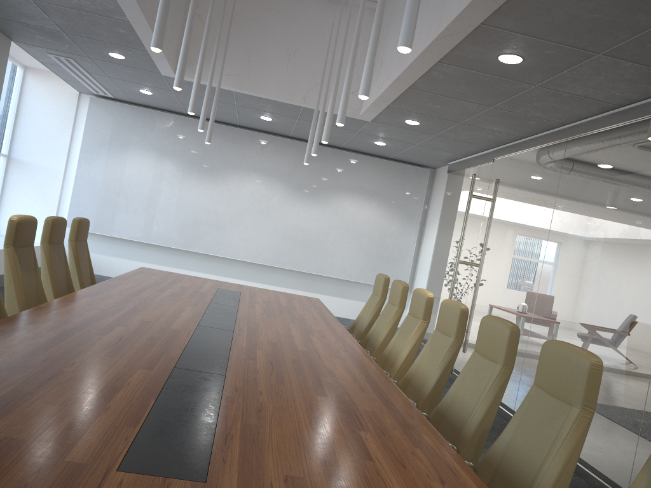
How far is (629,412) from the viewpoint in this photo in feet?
15.4

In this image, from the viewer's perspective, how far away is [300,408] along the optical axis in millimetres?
2593

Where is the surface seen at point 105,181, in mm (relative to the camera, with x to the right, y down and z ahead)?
(-4087, -1162, 10459)

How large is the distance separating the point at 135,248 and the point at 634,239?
28.2ft

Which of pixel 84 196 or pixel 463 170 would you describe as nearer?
pixel 463 170

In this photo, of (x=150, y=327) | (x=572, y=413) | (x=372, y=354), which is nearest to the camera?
(x=572, y=413)

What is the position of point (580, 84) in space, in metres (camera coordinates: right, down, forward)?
(2.32, -1.45, 5.13)

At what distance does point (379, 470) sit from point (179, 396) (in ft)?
3.03

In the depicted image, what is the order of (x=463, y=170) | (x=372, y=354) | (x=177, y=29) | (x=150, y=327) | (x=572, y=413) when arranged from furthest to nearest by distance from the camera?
(x=463, y=170) → (x=177, y=29) → (x=372, y=354) → (x=150, y=327) → (x=572, y=413)

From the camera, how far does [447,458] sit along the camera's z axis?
7.56 feet

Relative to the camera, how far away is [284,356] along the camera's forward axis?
3.59m

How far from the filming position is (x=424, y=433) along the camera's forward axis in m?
2.58

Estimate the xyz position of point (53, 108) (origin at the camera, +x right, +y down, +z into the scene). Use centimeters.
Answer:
(-505, -251, 1046)

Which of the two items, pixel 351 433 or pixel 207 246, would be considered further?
pixel 207 246

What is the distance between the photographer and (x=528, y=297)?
22.0 feet

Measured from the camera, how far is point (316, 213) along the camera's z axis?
1098 centimetres

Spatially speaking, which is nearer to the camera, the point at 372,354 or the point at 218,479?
the point at 218,479

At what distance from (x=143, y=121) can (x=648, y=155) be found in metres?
8.44

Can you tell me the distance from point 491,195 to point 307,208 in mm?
3851

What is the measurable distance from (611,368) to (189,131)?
825 cm

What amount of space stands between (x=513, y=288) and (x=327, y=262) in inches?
181

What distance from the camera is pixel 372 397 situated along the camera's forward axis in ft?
9.92

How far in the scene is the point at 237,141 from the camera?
1074 centimetres
